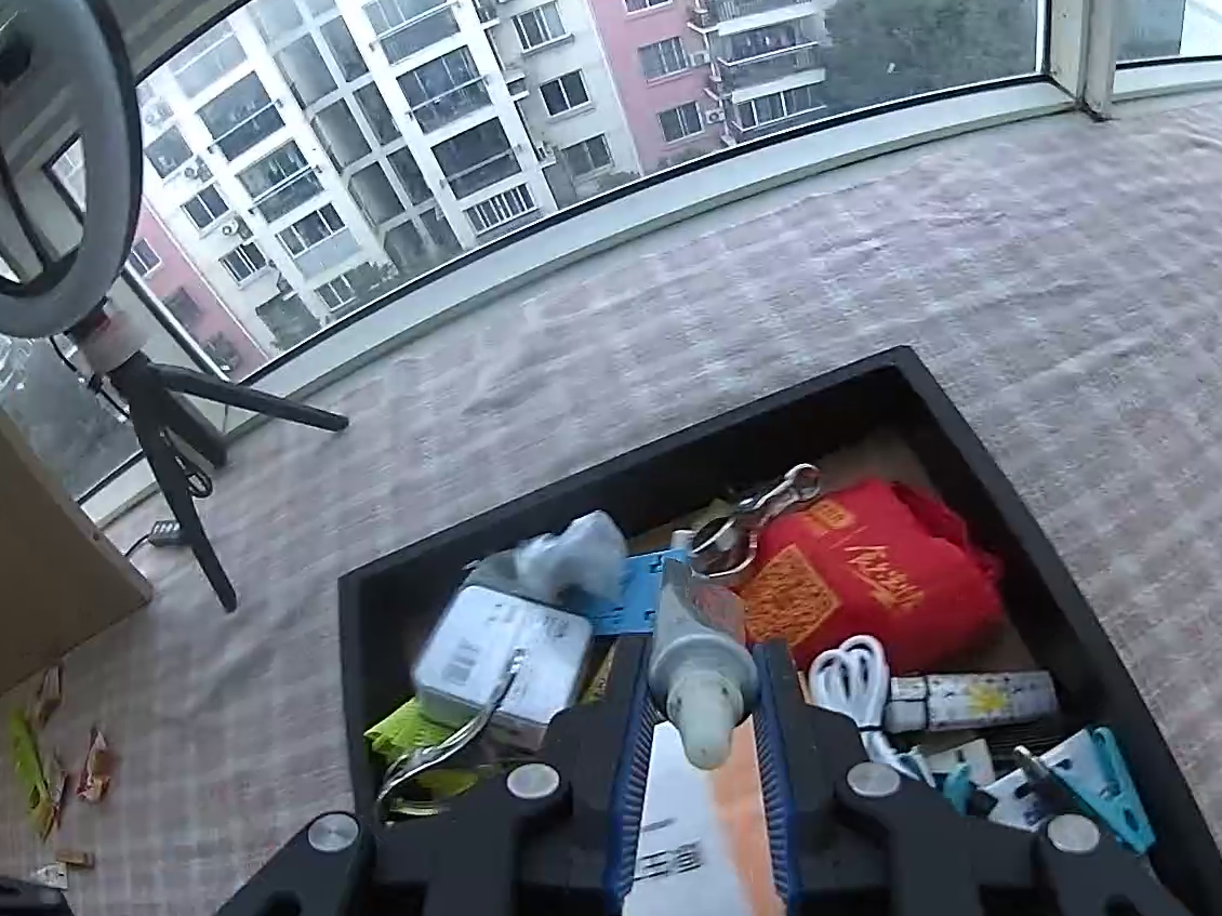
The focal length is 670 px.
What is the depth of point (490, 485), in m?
0.39
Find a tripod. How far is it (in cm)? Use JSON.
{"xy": [150, 387], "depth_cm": 33.3}
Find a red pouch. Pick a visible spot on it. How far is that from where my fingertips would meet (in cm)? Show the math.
Where the fingertips would meet: at (707, 660), depth ≈ 12.9 cm
Red pouch: at (872, 558), depth ≈ 26.2 cm
Forward = object depth - fingertip depth = 26.2 - 12.9 = 13.3 cm
Right of the fingertips ≈ 6.8 cm
Down from the fingertips ≈ -0.4 cm
Total distance = sqrt(forward^2 + right^2 + down^2) = sqrt(13.3^2 + 6.8^2 + (-0.4)^2) = 14.9 cm
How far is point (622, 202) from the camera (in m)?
0.51
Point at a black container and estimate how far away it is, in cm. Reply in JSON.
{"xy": [667, 479], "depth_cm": 32.6}
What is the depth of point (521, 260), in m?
0.50
